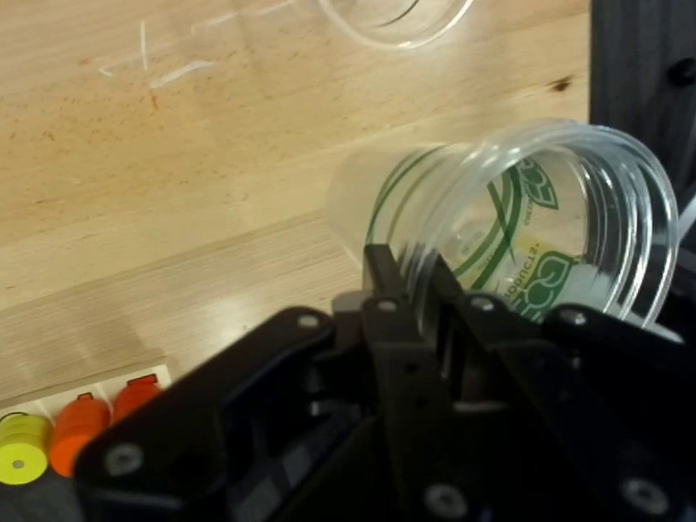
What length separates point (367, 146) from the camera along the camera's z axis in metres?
0.393

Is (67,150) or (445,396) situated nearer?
(445,396)

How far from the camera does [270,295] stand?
0.406 metres

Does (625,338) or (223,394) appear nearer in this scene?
(223,394)

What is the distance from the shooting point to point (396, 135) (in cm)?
39.7

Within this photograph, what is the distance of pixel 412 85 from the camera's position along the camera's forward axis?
1.272 feet

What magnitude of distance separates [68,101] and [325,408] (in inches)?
11.51

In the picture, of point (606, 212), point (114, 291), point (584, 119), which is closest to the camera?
point (606, 212)

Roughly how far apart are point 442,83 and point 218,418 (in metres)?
0.355

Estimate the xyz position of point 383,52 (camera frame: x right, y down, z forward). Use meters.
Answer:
(0.025, -0.145, 0.373)

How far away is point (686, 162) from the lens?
4.619 feet

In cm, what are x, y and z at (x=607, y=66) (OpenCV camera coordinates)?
(61.2, -46.0, 129.5)

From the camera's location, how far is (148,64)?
12.99 inches

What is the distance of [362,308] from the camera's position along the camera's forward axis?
0.125 m

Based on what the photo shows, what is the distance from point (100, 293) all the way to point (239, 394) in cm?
31.3

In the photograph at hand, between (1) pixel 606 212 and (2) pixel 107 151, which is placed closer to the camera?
(1) pixel 606 212

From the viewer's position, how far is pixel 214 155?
0.361m

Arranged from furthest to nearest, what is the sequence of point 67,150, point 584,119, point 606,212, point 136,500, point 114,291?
1. point 584,119
2. point 114,291
3. point 67,150
4. point 606,212
5. point 136,500

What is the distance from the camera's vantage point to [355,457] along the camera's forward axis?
83mm

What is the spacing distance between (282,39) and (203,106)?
0.225 ft

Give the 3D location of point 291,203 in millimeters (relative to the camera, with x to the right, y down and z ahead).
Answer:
(-42, -42, 388)

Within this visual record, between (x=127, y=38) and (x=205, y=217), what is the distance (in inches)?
4.82

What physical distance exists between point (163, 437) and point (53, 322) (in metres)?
0.330
